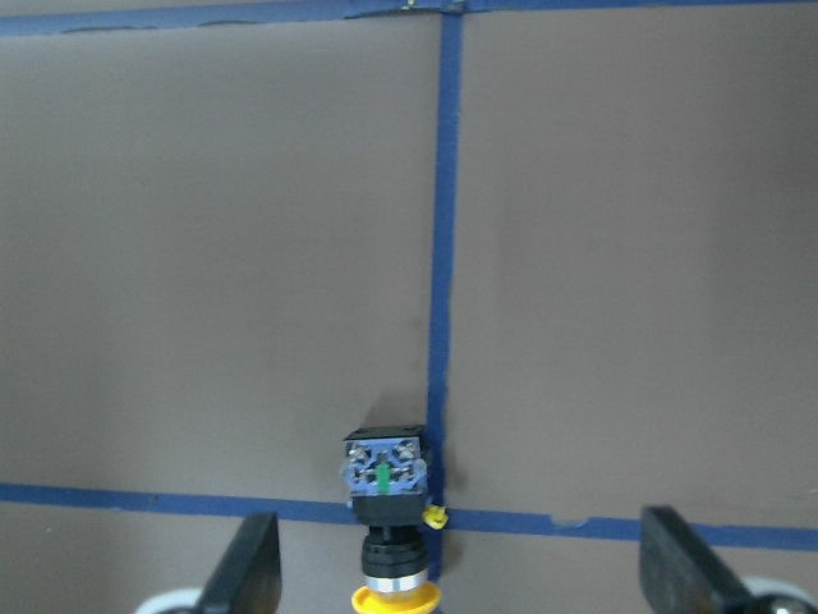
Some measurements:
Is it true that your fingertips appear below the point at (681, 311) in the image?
yes
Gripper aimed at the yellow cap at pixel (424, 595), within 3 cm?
no
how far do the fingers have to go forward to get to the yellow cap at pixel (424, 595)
8.6 cm
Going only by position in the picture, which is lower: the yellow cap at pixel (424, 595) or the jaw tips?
the yellow cap at pixel (424, 595)
